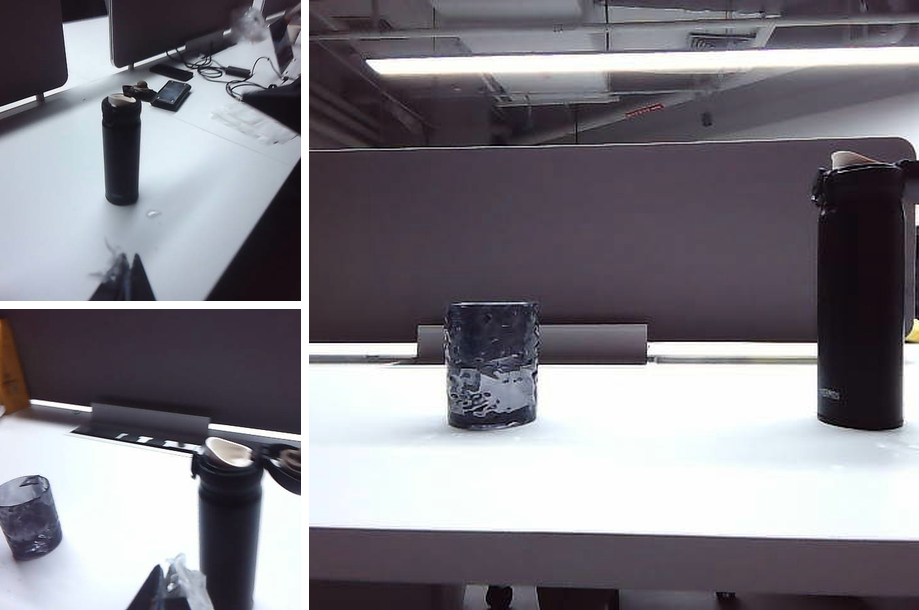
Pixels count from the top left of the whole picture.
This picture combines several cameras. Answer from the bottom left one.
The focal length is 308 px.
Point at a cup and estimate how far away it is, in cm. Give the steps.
Location: (26, 516)
Edges: (13, 479), (45, 554)
Apparent size = √((45 − 13)² + (554 − 479)²) = 82 px
Real size ≈ 12.0 cm
Distance from the camera = focal length × real size ÷ apparent size = 308 × 12.0 ÷ 82 = 45.1 cm
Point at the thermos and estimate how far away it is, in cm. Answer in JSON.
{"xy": [230, 528], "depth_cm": 28.1}
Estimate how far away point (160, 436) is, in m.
0.789
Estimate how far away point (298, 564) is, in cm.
41.9
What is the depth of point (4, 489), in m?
0.447
